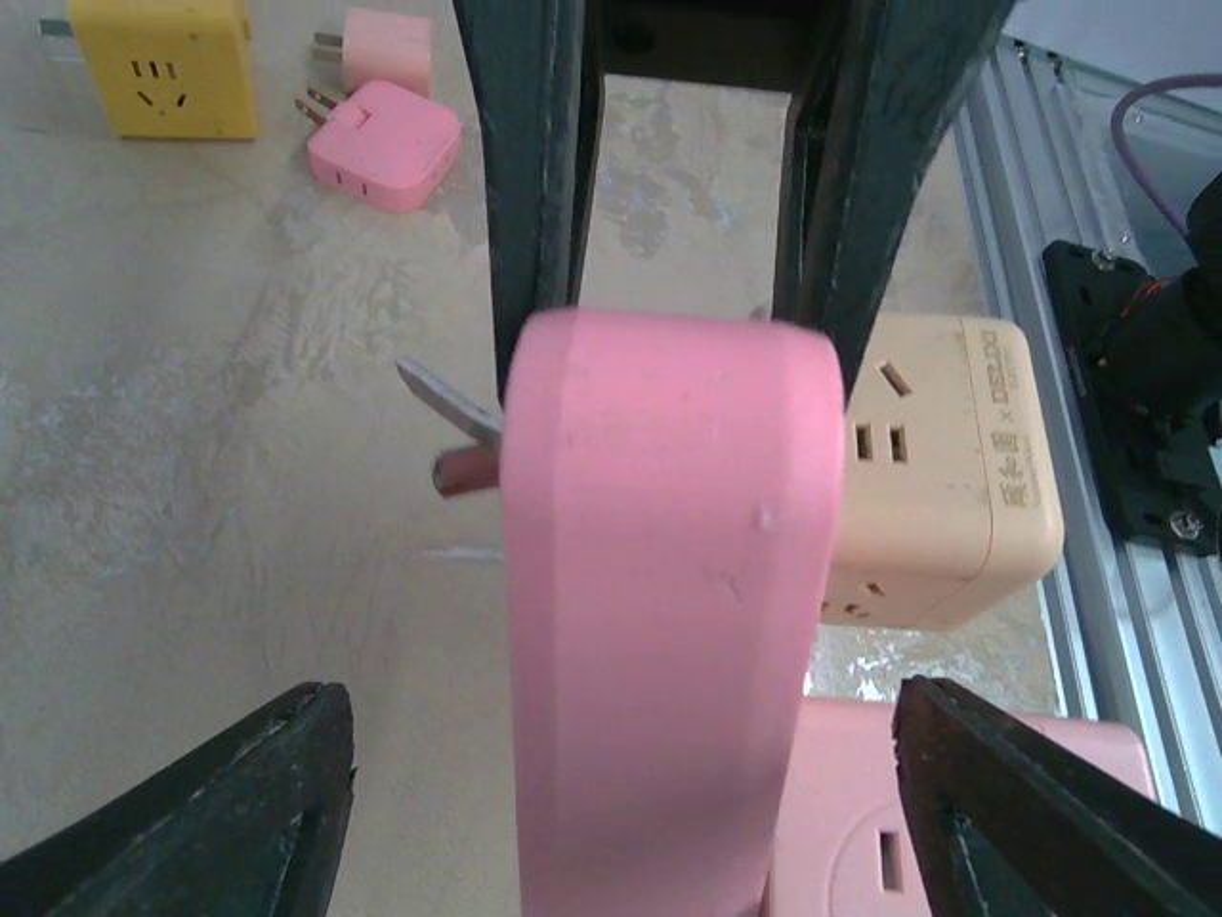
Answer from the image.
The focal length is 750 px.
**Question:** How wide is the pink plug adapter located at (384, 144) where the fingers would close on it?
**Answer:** Around 0.081 m, I'd say.

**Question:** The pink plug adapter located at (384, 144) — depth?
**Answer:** Around 0.347 m.

